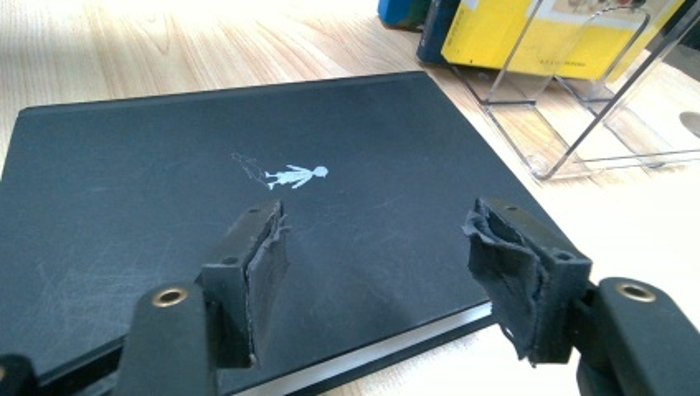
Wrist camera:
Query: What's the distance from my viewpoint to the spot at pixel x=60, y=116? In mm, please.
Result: 158 millimetres
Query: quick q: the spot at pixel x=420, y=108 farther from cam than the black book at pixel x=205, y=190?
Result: yes
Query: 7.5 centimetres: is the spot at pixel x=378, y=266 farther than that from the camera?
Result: yes
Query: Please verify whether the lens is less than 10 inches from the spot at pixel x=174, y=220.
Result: yes
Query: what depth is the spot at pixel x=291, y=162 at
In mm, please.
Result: 162 millimetres
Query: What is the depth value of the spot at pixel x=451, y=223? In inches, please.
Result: 6.0 inches
